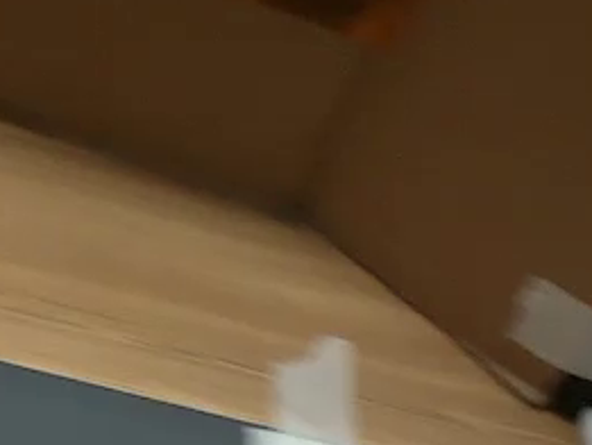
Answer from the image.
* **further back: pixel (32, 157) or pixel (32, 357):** pixel (32, 157)
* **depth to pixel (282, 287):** 562 millimeters
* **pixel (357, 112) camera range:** 568 millimeters
